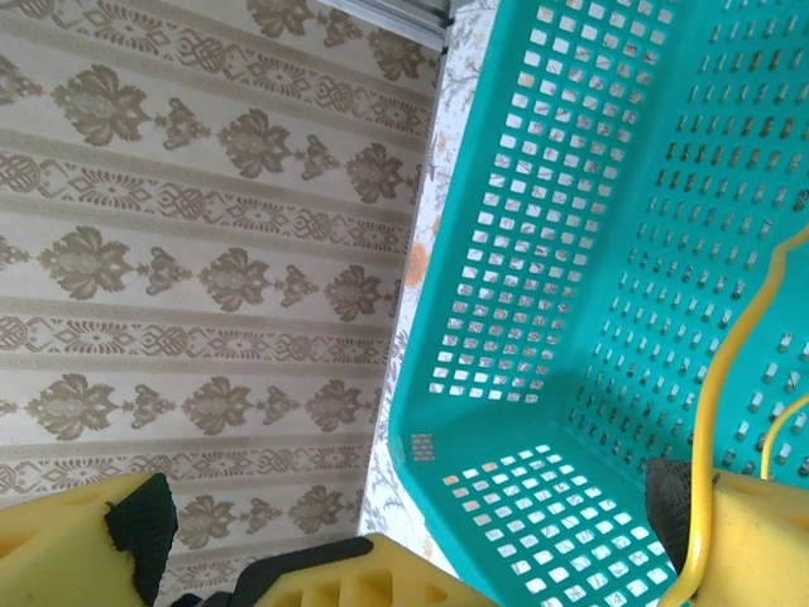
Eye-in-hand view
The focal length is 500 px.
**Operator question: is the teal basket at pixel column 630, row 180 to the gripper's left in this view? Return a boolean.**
False

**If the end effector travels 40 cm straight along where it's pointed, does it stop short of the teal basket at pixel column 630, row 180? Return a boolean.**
False

